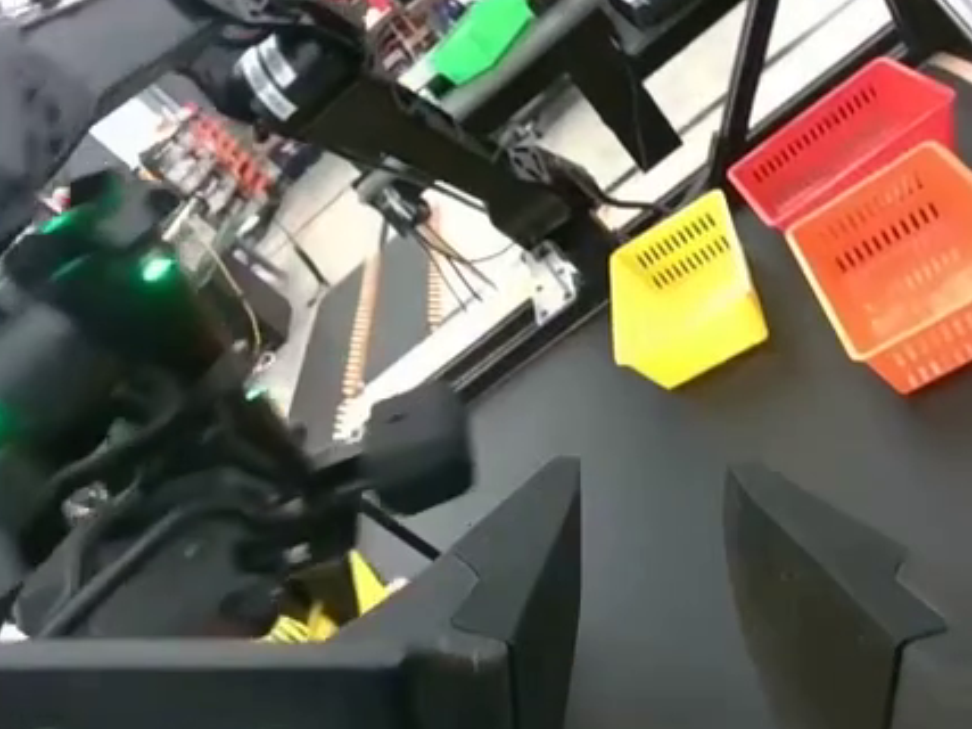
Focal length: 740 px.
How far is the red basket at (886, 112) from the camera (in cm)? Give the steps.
Real size ≈ 17.4 cm
Opposite edges: (736, 188), (948, 87)
Apparent size = √((948 - 736)² + (188 - 87)²) = 235 px
Distance = focal length × real size / apparent size = 740 × 17.4 / 235 = 54.8 cm
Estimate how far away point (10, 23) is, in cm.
28.0
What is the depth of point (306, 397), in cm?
334.8
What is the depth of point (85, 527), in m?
0.231
